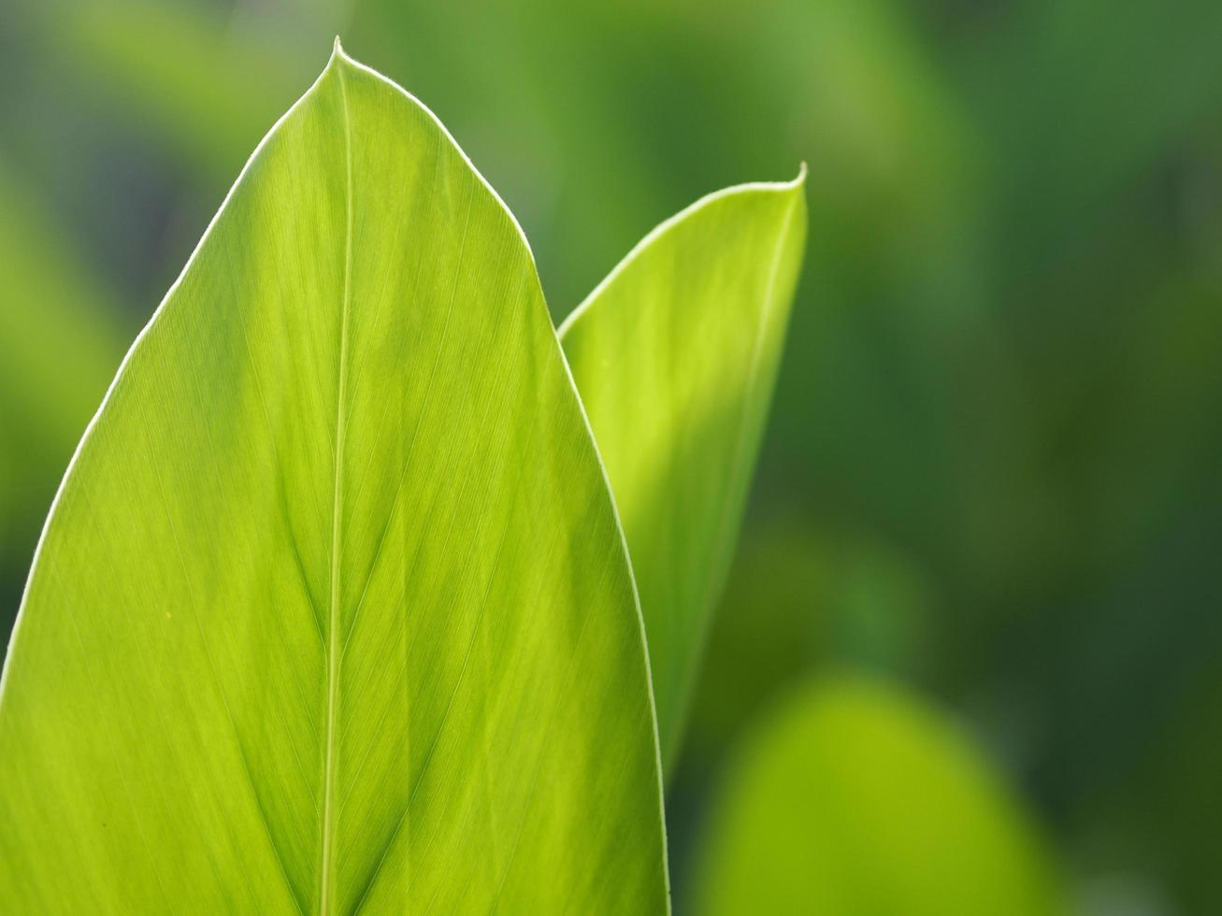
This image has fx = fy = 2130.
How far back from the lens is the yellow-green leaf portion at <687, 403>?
It's 31.7 cm away.
